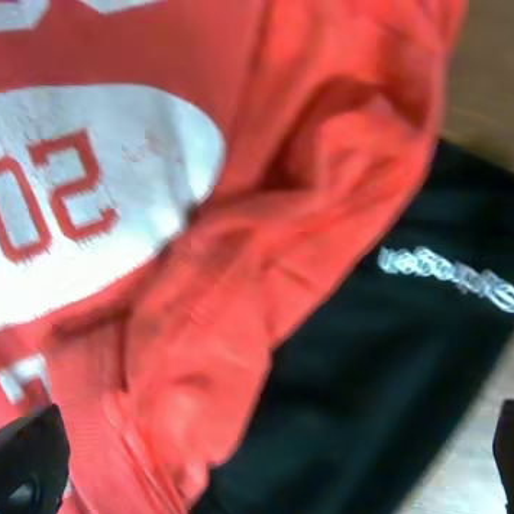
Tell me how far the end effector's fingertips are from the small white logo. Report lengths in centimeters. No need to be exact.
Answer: ~10 cm.
